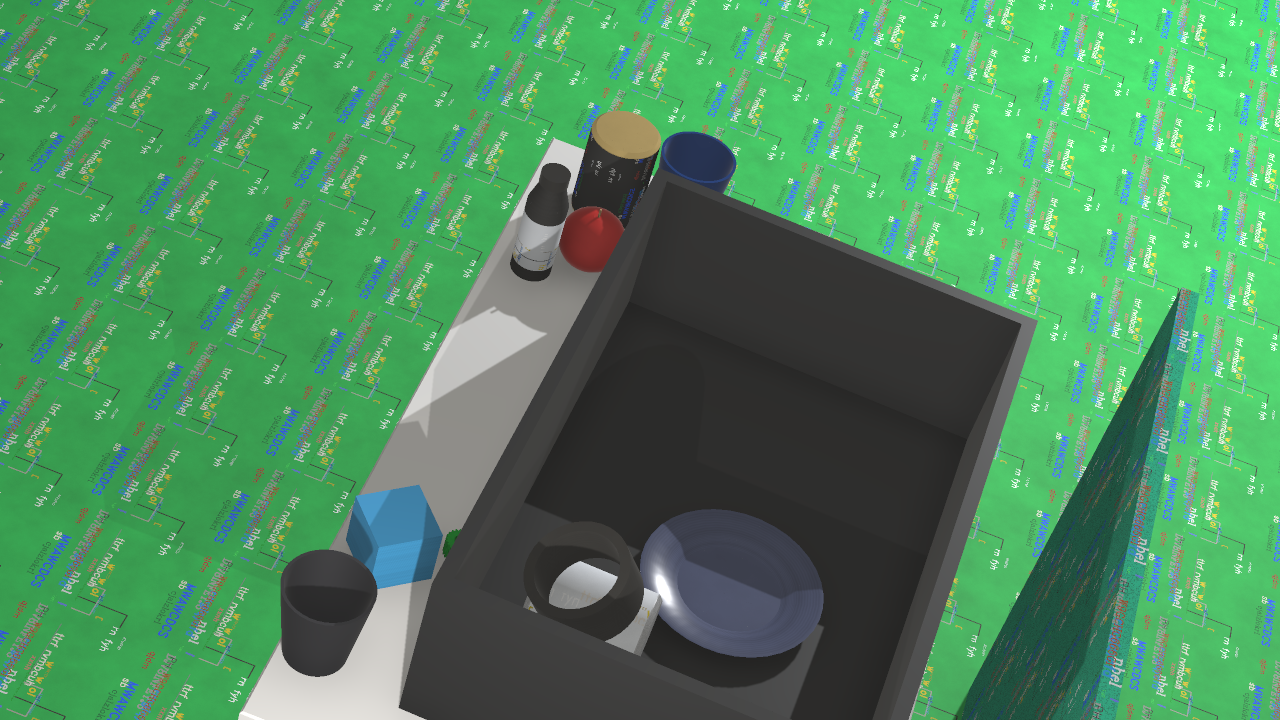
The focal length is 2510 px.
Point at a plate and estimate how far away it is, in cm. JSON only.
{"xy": [732, 583], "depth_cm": 232.9}
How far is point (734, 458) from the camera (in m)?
2.449
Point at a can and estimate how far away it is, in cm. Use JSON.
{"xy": [617, 164], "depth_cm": 257.6}
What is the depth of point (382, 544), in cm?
219.5
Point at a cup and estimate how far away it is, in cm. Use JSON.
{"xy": [323, 609], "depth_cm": 217.9}
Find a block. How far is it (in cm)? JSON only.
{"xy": [395, 535], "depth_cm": 220.5}
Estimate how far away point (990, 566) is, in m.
3.277
